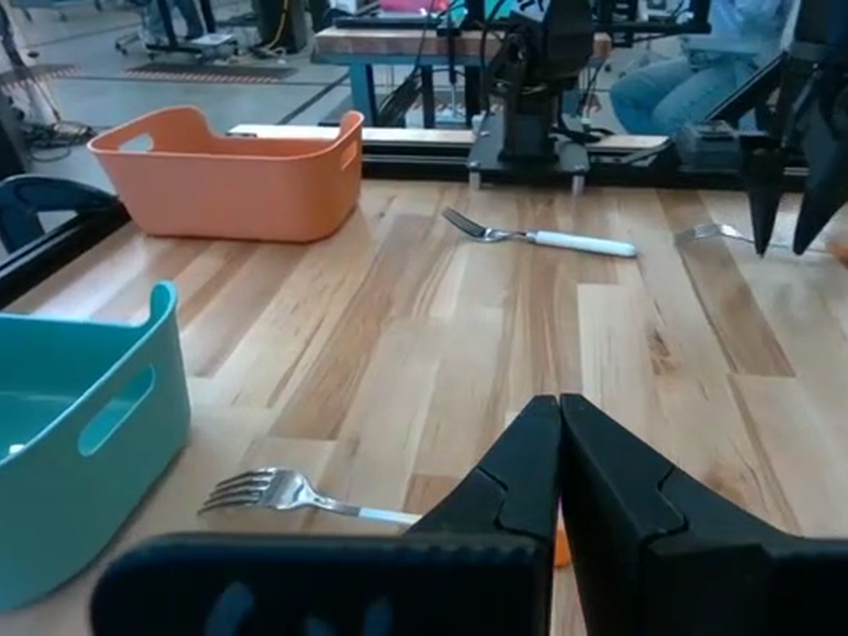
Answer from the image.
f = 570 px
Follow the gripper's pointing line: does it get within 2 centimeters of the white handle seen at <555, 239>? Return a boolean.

false

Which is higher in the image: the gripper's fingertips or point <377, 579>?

the gripper's fingertips

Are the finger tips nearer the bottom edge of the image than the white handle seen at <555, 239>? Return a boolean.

true

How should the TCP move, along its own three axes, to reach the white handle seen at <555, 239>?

right: 2.6 centimeters, down: 4.4 centimeters, forward: 38.5 centimeters

